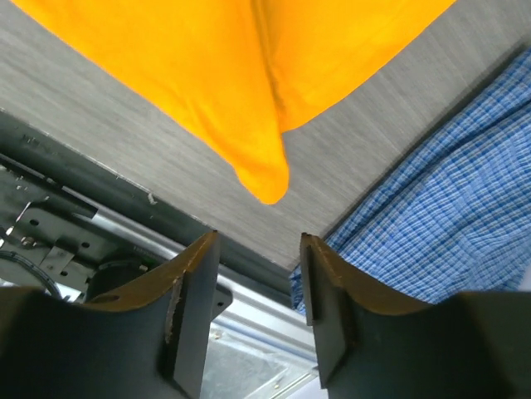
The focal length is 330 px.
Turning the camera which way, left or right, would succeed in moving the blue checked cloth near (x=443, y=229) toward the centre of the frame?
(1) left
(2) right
2
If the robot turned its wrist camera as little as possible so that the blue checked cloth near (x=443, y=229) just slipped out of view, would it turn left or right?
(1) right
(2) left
2
